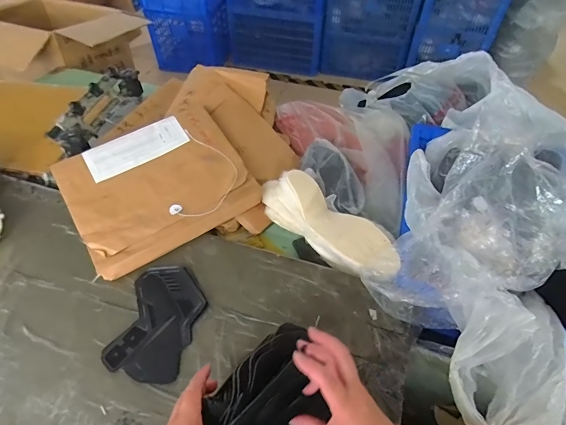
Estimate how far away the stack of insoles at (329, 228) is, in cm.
68.2
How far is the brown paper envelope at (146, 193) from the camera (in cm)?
72.2
